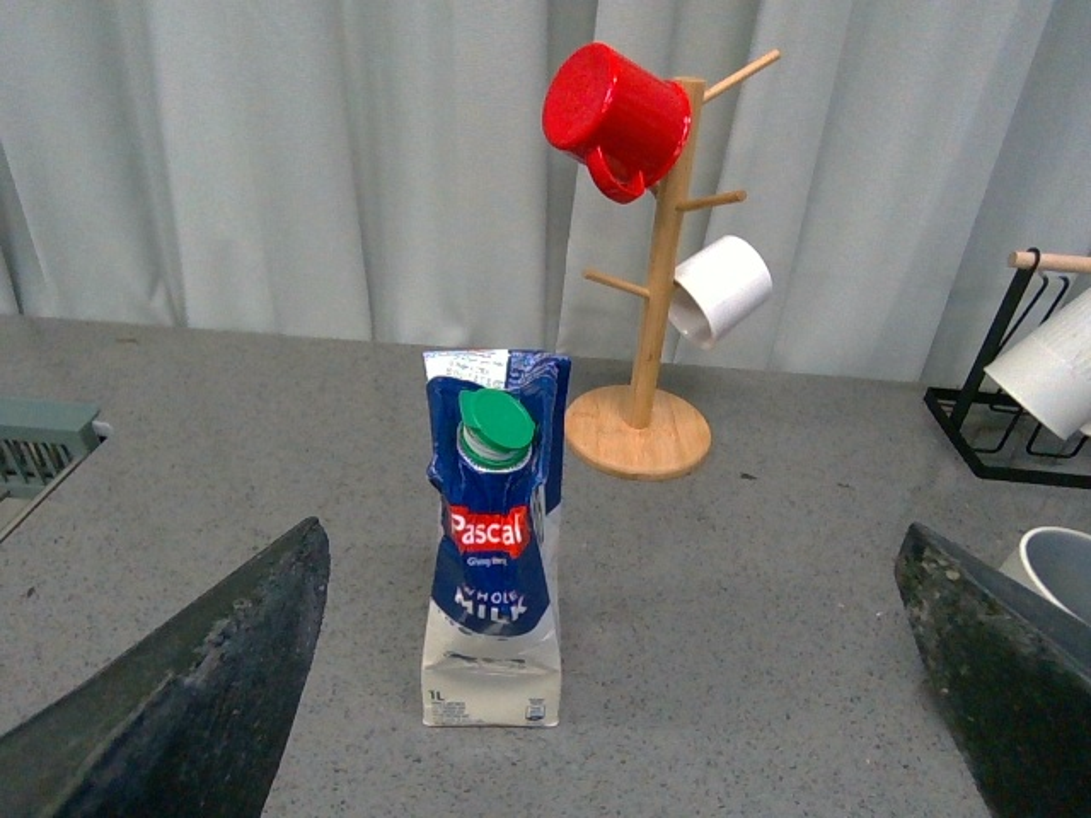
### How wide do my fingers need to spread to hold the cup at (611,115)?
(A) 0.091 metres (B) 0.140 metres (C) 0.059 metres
A

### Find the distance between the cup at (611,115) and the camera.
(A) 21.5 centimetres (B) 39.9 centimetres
B

